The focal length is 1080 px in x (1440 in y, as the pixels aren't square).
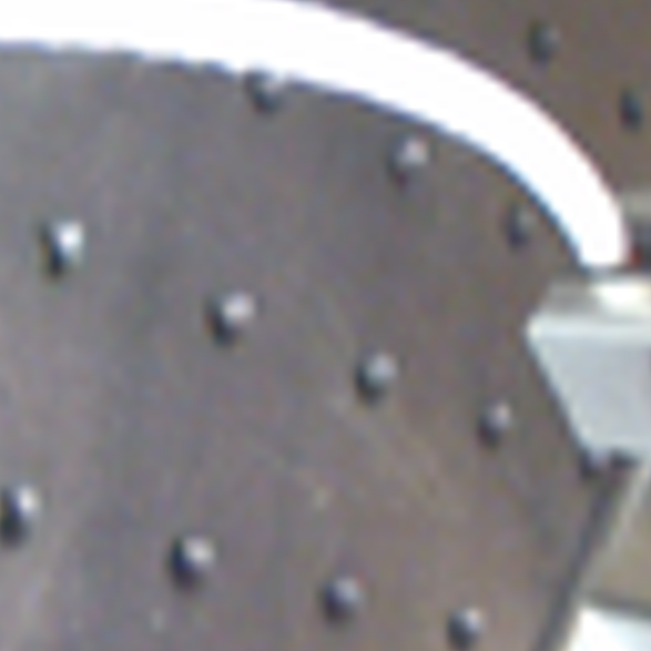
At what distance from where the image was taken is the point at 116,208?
13.4cm

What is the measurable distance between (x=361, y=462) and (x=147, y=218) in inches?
1.65

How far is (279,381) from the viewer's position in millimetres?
148

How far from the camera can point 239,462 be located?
14.4 centimetres

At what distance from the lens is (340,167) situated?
0.15 metres

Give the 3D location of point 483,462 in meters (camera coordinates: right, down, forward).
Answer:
(0.025, 0.016, 0.169)

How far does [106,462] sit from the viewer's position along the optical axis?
0.13 metres

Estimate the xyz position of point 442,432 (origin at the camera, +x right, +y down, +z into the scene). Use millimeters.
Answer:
(18, 12, 164)

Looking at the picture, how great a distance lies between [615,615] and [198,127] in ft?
0.30

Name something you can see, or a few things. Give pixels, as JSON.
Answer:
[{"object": "cable", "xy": [178, 45]}]

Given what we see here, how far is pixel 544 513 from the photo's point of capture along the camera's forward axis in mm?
178

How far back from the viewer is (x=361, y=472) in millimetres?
155

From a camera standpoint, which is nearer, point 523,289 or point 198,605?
point 198,605

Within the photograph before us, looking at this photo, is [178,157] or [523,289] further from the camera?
[523,289]

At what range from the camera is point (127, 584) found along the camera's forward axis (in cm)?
13.4
